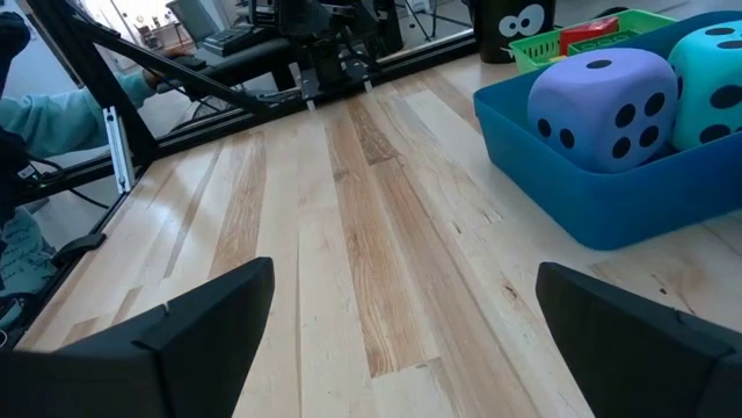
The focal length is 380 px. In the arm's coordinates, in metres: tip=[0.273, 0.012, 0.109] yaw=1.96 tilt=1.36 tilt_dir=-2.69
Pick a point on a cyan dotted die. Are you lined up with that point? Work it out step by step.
Cyan dotted die: at (704, 59)
Spot straight below the gripper: below the picture
Gap right in the picture ≈ 0.217 m
Gap up in the picture ≈ 0.195 m
Picture right, in the arm's axes = (cos(yaw), sin(yaw)) = (cos(1.96), sin(1.96)) = (-0.379, 0.925)
Picture up, in the arm's axes = (-sin(yaw), cos(yaw)) = (-0.925, -0.379)
Move = gap right × picture right + gap up × picture up = 0.217 × (-0.379, 0.925) + 0.195 × (-0.925, -0.379) = (-0.263, 0.127) m
Target = tip + move = (0.273, 0.012) + (-0.263, 0.127) = (0.010, 0.139) m
Length of the move = √((-0.263)² + 0.127²) = 0.292 m
Lined up (within 0.02 m)? 0.292 ≥ 0.02, so no
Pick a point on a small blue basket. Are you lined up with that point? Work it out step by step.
Small blue basket: at (615, 209)
Spot straight below the gripper: below the picture
Gap right in the picture ≈ 0.118 m
Gap up in the picture ≈ 0.109 m
Picture right, in the arm's axes = (cos(yaw), sin(yaw)) = (cos(1.96), sin(1.96)) = (-0.379, 0.925)
Picture up, in the arm's axes = (-sin(yaw), cos(yaw)) = (-0.925, -0.379)
Move = gap right × picture right + gap up × picture up = 0.118 × (-0.379, 0.925) + 0.109 × (-0.925, -0.379) = (-0.146, 0.068) m
Target = tip + move = (0.273, 0.012) + (-0.146, 0.068) = (0.127, 0.080) m
Length of the move = √((-0.146)² + 0.068²) = 0.161 m
Lined up (within 0.02 m)? 0.161 ≥ 0.02, so no
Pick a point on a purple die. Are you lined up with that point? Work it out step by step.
Purple die: at (604, 94)
Spot straight below the gripper: below the picture
Gap right in the picture ≈ 0.148 m
Gap up in the picture ≈ 0.186 m
Picture right, in the arm's axes = (cos(yaw), sin(yaw)) = (cos(1.96), sin(1.96)) = (-0.379, 0.925)
Picture up, in the arm's axes = (-sin(yaw), cos(yaw)) = (-0.925, -0.379)
Move = gap right × picture right + gap up × picture up = 0.148 × (-0.379, 0.925) + 0.186 × (-0.925, -0.379) = (-0.228, 0.066) m
Target = tip + move = (0.273, 0.012) + (-0.228, 0.066) = (0.045, 0.078) m
Length of the move = √((-0.228)² + 0.066²) = 0.237 m
Lined up (within 0.02 m)? 0.237 ≥ 0.02, so no
